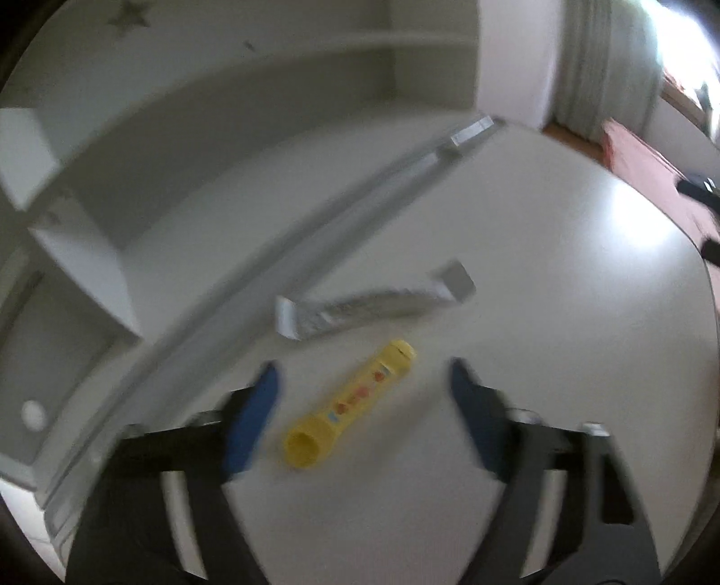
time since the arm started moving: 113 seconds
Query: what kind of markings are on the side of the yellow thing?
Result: it has small red and blue markings along its side.
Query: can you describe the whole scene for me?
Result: a light-colored table with a rounded edge holds a small yellow tube and a silvery packet, with dark gripper fingers reaching in from the bottom. white shelving and a long grey strip run along the left side. in the top right there's a bright window, a grey curtain and something pink.
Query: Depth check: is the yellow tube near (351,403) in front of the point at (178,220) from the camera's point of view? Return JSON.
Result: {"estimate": true}
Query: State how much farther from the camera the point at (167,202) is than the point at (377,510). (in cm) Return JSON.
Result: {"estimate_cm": 13.4}
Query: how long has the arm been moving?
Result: it's been moving for 113 seconds.
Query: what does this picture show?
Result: a gripper is over a pale tabletop with a yellow tube and a silvery wrapped stick-like packet on it.
